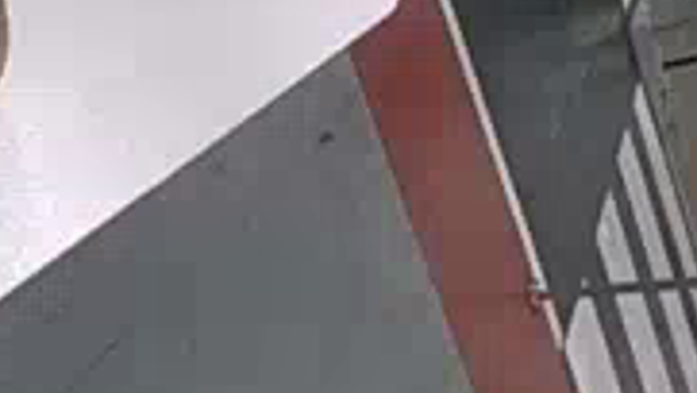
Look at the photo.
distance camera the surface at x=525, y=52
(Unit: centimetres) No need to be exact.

roughly 398 cm

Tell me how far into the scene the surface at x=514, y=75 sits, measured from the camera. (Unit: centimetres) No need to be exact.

roughly 374 cm

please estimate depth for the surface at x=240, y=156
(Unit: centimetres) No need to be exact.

roughly 178 cm

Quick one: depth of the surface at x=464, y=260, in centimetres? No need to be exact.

roughly 284 cm

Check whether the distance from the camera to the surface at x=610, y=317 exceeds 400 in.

no

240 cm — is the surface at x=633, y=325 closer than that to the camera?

no

